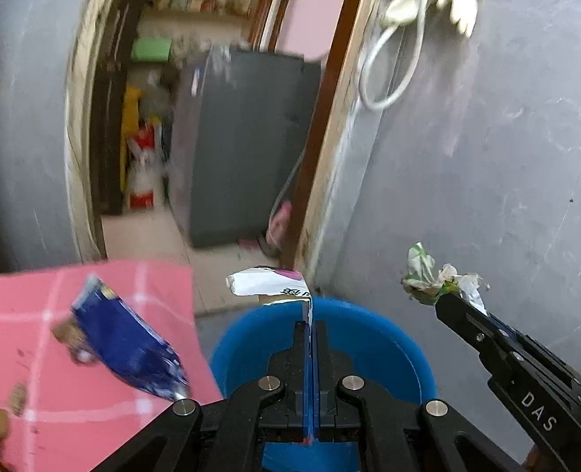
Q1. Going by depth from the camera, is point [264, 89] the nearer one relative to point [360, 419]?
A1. no

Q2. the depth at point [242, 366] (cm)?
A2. Somewhere near 33.0 centimeters.

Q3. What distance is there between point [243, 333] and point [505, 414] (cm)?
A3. My estimate is 66.7 centimeters.

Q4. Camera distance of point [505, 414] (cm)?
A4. Its depth is about 39.8 centimeters.

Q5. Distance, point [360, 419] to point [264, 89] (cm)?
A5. They're about 107.9 centimeters apart.

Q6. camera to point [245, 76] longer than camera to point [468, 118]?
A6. yes

